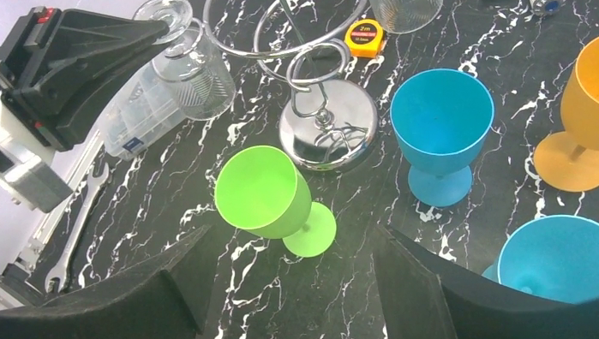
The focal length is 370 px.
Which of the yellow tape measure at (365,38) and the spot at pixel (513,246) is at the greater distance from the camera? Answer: It would be the yellow tape measure at (365,38).
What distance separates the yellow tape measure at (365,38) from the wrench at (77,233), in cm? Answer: The distance is about 55.7 cm.
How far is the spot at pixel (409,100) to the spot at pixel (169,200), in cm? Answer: It comes to 39.9 cm.
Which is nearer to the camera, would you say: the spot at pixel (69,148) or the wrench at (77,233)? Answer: Closer: the spot at pixel (69,148)
